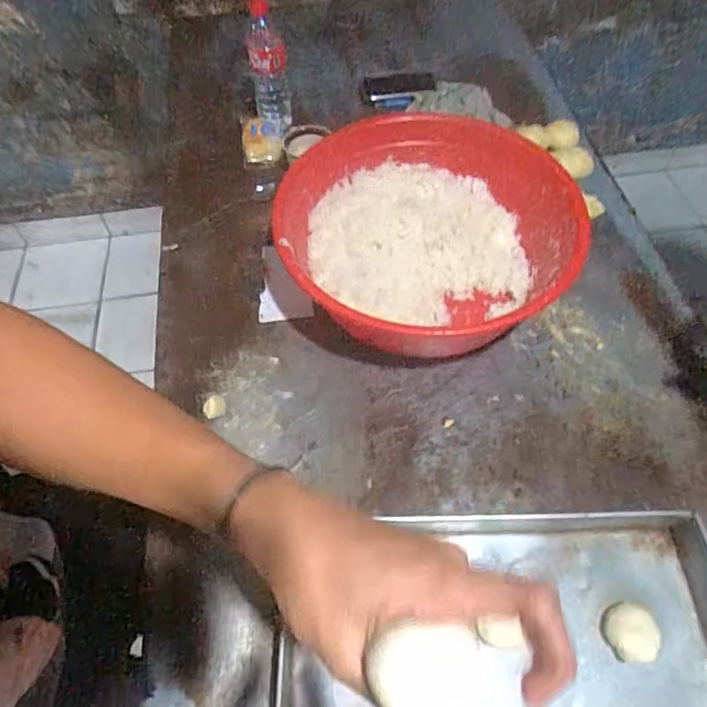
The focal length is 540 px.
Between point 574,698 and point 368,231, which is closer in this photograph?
point 574,698

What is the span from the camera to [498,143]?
87.2 centimetres

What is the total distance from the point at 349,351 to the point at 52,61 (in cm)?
140.0

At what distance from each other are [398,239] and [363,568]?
0.651 meters

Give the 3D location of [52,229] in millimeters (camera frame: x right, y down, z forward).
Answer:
(-1120, -463, 2026)

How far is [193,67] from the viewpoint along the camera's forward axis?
5.069 ft

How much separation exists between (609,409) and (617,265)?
28.7 centimetres

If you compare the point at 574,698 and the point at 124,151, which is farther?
the point at 124,151

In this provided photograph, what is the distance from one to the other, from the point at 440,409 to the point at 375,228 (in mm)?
300

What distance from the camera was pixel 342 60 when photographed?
1050mm

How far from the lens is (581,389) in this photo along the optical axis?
77.2 centimetres

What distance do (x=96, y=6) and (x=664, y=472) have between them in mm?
1644

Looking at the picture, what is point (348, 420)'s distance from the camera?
0.739m

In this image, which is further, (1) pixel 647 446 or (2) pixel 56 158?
(2) pixel 56 158

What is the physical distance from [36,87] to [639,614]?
1.937 metres

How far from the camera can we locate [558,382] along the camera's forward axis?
0.777 meters

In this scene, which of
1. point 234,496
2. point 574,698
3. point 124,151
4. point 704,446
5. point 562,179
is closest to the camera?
point 234,496

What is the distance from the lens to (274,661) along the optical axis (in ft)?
1.941

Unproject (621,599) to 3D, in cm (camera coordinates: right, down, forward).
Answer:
(30.2, 27.7, 61.3)

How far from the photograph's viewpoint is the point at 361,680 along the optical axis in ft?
0.798

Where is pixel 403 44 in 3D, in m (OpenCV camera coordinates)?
(0.100, -0.621, 1.094)

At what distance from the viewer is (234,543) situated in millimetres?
285

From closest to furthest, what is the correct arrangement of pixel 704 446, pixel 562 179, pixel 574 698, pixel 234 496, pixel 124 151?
pixel 234 496, pixel 574 698, pixel 704 446, pixel 562 179, pixel 124 151
